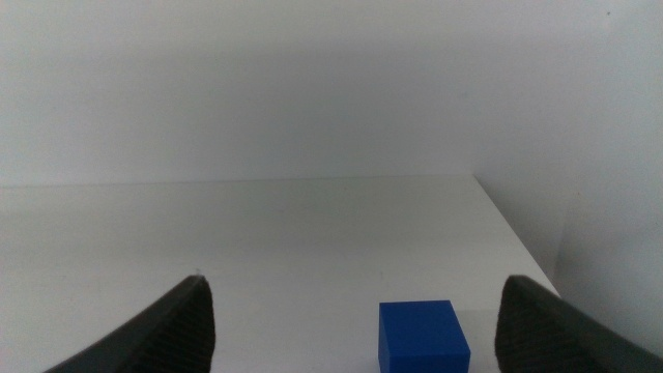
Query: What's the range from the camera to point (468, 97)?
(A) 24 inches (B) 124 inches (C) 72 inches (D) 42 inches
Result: A
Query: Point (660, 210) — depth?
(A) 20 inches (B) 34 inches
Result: A
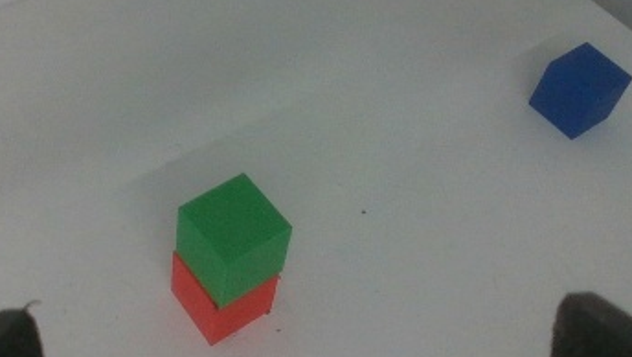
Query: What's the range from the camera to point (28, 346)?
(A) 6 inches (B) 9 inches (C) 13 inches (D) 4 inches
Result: D
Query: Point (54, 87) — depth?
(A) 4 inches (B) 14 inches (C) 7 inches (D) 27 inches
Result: D
